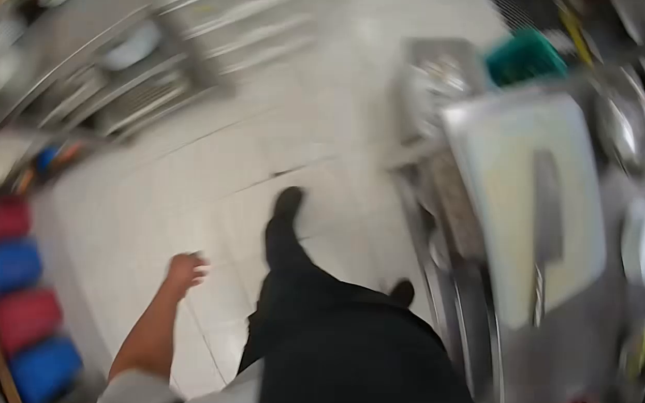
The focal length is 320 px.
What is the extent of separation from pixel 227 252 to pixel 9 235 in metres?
1.20

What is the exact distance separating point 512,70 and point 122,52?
50.24 inches

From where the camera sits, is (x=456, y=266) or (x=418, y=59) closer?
(x=456, y=266)

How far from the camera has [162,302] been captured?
1.628ft

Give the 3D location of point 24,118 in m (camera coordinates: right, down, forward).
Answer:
(-0.965, -0.287, 0.672)

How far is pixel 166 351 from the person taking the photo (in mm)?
425

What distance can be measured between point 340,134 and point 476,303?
0.84 meters

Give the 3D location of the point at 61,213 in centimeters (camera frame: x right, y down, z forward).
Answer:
(-136.7, 5.8, 126.0)

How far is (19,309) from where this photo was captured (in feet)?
3.29

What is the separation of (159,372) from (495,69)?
1.22 metres

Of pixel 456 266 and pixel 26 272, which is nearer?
pixel 456 266

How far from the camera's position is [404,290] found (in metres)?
1.34

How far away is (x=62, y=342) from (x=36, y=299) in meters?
0.33

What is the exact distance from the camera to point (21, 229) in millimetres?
1129

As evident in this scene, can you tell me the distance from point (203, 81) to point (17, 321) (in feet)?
5.08

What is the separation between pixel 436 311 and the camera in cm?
119.3

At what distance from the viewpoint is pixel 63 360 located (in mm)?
1243

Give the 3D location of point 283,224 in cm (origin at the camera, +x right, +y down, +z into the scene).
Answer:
(-15.2, 9.0, 124.1)

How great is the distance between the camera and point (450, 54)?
0.99 meters

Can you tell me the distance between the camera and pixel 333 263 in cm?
132.0
